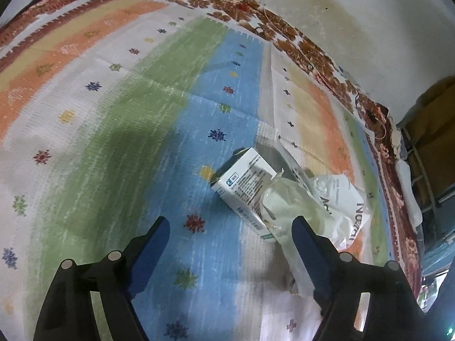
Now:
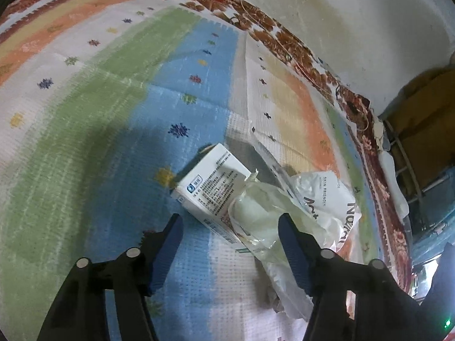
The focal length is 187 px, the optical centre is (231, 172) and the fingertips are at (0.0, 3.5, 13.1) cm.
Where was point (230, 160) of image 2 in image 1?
[260, 162]
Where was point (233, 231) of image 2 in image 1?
[261, 218]
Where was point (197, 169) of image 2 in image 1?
[234, 167]
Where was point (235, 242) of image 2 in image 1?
[261, 228]
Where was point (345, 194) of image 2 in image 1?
[355, 195]
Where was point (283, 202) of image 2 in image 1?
[302, 195]
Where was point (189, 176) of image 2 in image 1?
[228, 173]
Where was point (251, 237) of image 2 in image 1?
[275, 223]
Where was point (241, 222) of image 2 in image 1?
[268, 211]
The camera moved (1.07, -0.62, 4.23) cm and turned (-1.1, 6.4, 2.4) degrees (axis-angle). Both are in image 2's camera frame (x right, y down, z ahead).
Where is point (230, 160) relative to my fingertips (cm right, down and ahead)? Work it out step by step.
In image 1: (260, 162)
Lens distortion: small
Corrected for the turn = (260, 162) rotated by (1.1, -6.4, -2.4) degrees = (238, 158)
Parallax in x = 238 - 230 = 8 px, too small to triangulate
Estimated depth: about 19.2 cm
Right of the camera: about 0.0 cm
Down from the camera: about -1.1 cm
Offset = (right, down, depth) - fingertips = (0.0, -1.1, 19.2) - (0.0, 3.5, 13.1) = (0.0, -4.6, 6.1) cm
Would the fingertips close on that exact spot? no
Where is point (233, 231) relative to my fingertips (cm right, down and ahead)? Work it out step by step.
In image 1: (261, 218)
Lens distortion: small
Corrected for the turn = (261, 218) rotated by (1.1, -6.4, -2.4) degrees = (242, 213)
Parallax in y = 213 - 231 = -18 px
Pixels from centre = 213 - 172 = 41 px
Depth = (focal length * move down - pixels from centre * move ahead) / parallax = (187 * (-0.62) - 41 * 4.23) / (-18) = (-115.94 - 173.43) / (-18) = -289.37 / (-18) = 16.1 cm
Right of the camera: about 0.2 cm
Down from the camera: about 5.4 cm
Offset = (right, down, depth) - fingertips = (0.2, 5.4, 16.1) - (0.0, 3.5, 13.1) = (0.2, 1.9, 3.0) cm
Would the fingertips close on that exact spot? no
